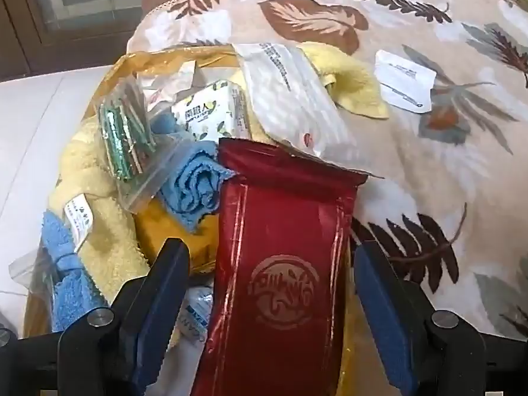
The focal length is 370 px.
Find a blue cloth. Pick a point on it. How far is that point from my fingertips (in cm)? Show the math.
Where the fingertips would meet: at (270, 256), depth ≈ 13.1 cm
Blue cloth: at (190, 191), depth ≈ 19.5 cm
Ahead = object depth − fingertip depth = 19.5 − 13.1 = 6.4 cm
Right of the fingertips ≈ -4.3 cm
Down from the fingertips ≈ -1.8 cm
Total distance = √(ahead² + right² + down²) = √(6.4² + (-4.3)² + (-1.8)²) = 7.9 cm
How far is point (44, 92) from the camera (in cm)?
103.4
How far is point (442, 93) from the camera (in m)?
0.350
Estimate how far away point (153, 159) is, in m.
0.190
